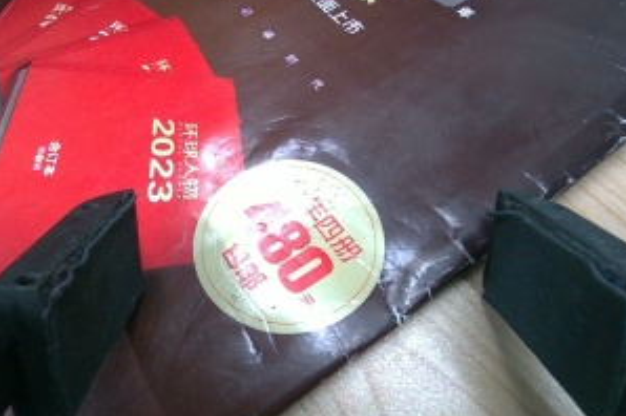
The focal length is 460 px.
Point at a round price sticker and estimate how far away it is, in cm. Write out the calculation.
Pixel: (288, 232)
Endpoints: (194, 246), (383, 246)
Apparent size = 383 - 194 = 189 px
Real size ≈ 4.3 cm
Distance = focal length × real size / apparent size = 460 × 4.3 / 189 = 10.5 cm
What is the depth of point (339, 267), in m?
0.101
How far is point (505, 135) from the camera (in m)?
0.115
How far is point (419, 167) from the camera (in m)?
0.112
